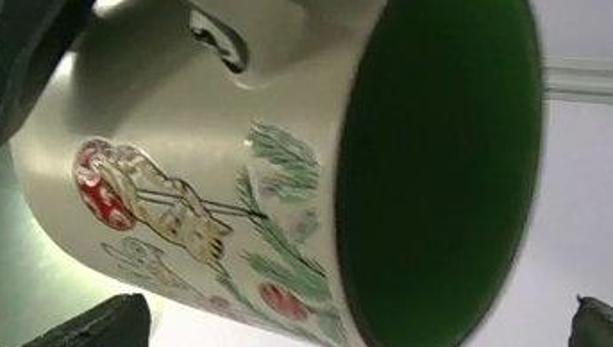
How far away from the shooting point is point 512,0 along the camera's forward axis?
18.8cm

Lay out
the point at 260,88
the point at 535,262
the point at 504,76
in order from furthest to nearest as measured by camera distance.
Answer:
the point at 535,262
the point at 504,76
the point at 260,88

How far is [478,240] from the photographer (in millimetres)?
216

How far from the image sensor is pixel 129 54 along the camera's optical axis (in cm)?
18.0

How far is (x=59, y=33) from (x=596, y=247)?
59.2 centimetres

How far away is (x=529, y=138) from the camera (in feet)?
0.69

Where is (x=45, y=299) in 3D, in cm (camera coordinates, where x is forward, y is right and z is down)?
(101.7, -33.6, 16.5)

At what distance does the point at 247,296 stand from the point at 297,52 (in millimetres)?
55

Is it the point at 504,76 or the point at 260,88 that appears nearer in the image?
the point at 260,88

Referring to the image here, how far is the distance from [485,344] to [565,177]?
0.19 m

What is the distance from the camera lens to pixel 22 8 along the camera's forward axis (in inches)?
6.35

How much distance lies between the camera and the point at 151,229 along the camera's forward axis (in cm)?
18.0

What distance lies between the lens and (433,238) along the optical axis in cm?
22.2

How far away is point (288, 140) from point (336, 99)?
1.3cm

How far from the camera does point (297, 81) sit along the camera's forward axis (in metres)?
0.15

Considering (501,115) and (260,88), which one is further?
(501,115)

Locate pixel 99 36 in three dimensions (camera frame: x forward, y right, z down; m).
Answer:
(0.186, -0.048, -0.032)

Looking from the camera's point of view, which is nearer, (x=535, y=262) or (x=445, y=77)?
(x=445, y=77)

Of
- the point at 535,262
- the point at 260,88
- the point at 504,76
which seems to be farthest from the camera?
the point at 535,262

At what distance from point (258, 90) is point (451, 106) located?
0.255 ft

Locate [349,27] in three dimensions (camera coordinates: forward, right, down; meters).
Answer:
(0.150, 0.009, -0.028)

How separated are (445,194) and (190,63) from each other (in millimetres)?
90

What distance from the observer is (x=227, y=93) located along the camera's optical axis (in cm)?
16.0
